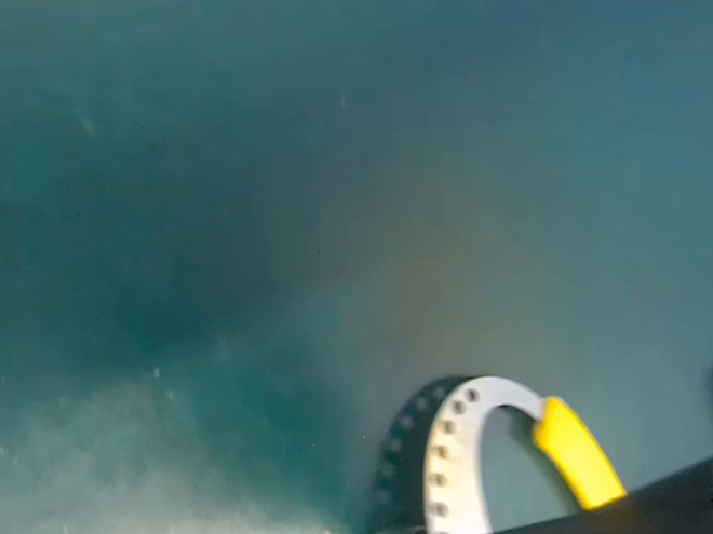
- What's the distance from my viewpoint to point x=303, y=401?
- approx. 22.4 centimeters
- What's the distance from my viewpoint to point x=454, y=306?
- approx. 26.4 centimeters
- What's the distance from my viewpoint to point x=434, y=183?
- approx. 26.3 centimeters
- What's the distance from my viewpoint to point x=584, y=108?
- approx. 31.2 centimeters
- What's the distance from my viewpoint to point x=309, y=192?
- approx. 23.0 centimeters
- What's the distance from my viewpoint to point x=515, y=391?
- approx. 27.4 centimeters
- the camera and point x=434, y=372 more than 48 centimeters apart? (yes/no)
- no
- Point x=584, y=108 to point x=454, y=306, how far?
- approx. 9.6 centimeters
